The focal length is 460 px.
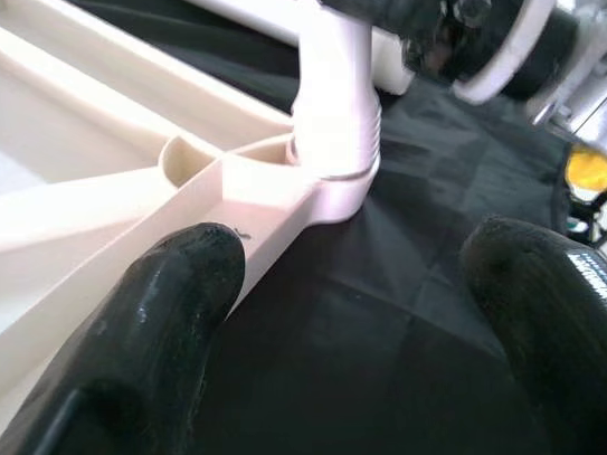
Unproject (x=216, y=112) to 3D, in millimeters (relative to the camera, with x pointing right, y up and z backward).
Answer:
(-59, 77, -307)

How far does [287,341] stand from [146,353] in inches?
6.89

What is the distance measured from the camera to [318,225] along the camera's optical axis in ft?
0.939

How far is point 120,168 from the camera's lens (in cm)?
27.3

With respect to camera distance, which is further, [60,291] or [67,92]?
[67,92]

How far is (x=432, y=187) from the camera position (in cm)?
32.2

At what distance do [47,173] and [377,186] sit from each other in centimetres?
20.4

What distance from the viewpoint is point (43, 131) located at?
0.931ft

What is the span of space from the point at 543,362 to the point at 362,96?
0.184m

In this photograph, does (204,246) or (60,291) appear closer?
(204,246)

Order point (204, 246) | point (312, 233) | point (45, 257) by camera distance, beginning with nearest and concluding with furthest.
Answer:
point (204, 246)
point (45, 257)
point (312, 233)

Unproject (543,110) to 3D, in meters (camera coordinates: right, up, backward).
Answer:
(0.112, 0.055, -0.208)

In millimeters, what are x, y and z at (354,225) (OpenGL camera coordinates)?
(33, 1, -288)

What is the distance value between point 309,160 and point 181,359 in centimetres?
20.1

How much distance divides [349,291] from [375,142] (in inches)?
3.36

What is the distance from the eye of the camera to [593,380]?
0.061m

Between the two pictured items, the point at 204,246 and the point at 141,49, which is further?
the point at 141,49

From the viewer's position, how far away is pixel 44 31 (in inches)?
13.50

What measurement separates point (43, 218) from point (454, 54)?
20.8 centimetres

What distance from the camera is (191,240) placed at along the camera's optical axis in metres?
0.085

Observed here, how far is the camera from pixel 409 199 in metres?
0.311

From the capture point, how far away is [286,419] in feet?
0.673

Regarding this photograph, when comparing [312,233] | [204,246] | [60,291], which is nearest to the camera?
[204,246]
